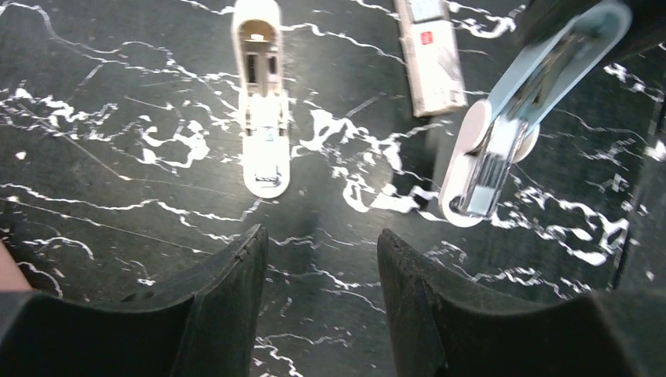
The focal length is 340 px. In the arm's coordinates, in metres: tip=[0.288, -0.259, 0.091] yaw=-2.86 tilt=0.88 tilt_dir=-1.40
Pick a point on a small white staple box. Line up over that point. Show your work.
Small white staple box: pixel (426, 27)
Where the gripper would land: (307, 218)
Gap right in the image ≈ 0.073 m
Gap up in the image ≈ 0.122 m
Image right, in the arm's axes = (cos(yaw), sin(yaw)) = (cos(-2.86), sin(-2.86)) = (-0.961, -0.278)
Image up, in the arm's axes = (-sin(yaw), cos(yaw)) = (0.278, -0.961)
Move = gap right * image right + gap up * image up = 0.073 * (-0.961, -0.278) + 0.122 * (0.278, -0.961) = (-0.036, -0.138) m
Goal = tip + move = (0.288, -0.259) + (-0.036, -0.138) = (0.252, -0.397) m
Length of the move = sqrt((-0.036)^2 + (-0.138)^2) = 0.143 m
Lined up before moving (within 0.02 m)? 0.143 >= 0.02, so no
